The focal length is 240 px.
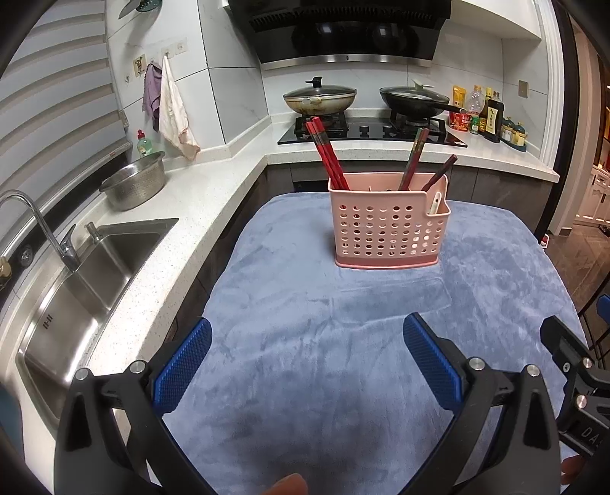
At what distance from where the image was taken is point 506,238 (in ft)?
1.21

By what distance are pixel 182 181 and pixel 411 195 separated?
0.71 metres

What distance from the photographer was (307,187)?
843mm

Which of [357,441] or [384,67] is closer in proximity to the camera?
[357,441]

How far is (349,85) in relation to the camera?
3.345 ft

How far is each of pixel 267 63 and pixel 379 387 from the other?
134.0 cm

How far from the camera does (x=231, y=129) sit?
0.79 metres

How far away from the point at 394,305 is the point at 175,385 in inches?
12.25

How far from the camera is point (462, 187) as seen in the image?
2.402 ft

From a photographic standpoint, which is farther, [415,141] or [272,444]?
[415,141]

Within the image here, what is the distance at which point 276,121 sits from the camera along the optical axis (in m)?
1.20

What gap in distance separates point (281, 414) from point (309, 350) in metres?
0.10

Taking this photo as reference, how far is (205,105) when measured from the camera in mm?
655

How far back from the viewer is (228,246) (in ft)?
1.77

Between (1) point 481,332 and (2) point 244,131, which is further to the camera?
(2) point 244,131

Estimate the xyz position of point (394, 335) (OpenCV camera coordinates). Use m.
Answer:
(0.119, 0.119, 0.283)

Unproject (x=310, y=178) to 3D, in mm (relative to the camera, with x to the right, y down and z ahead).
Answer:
(20, -244, 814)
